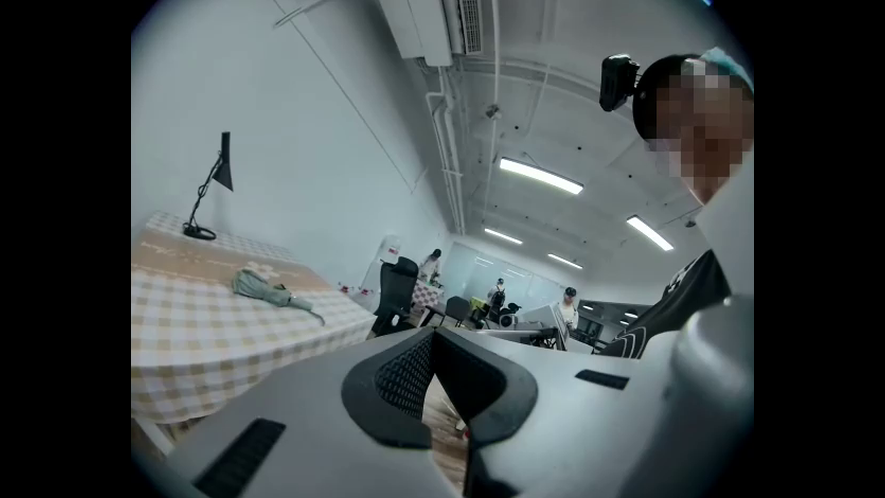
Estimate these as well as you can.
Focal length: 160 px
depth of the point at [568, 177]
2.46 m
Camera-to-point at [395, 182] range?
2.07 m
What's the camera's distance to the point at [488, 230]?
5.17 m
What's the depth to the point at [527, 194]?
3.52 m
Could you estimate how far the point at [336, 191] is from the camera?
1.29 m
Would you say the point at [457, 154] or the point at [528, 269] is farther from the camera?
the point at [528, 269]
